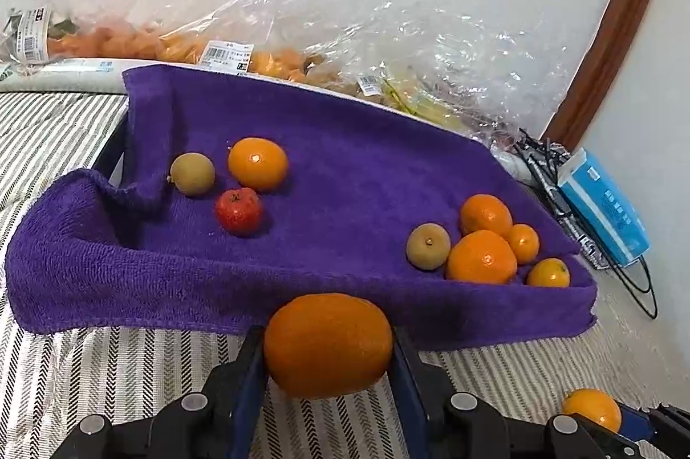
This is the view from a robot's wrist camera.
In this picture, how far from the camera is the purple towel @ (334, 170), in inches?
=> 10.2 in
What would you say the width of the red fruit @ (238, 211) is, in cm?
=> 2.4 cm
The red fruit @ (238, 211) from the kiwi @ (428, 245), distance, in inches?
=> 4.2 in
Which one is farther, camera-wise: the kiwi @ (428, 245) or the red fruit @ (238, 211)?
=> The kiwi
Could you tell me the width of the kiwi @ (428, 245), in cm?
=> 2.6 cm
